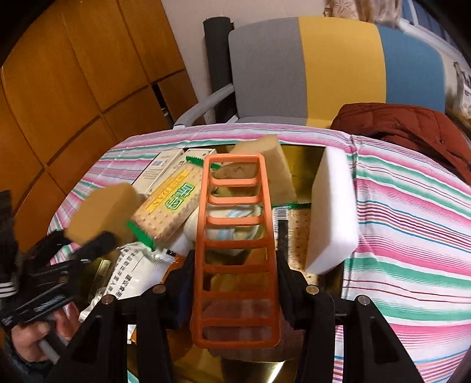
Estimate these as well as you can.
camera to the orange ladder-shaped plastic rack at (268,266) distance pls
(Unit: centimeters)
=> Somewhere near 9.8 centimeters.
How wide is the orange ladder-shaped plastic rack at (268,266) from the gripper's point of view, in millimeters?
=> 47 millimeters wide.
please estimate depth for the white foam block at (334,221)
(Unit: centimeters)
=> About 9.3 centimeters from the camera.
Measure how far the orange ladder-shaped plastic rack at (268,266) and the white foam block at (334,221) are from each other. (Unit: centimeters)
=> I get 4.6 centimeters.
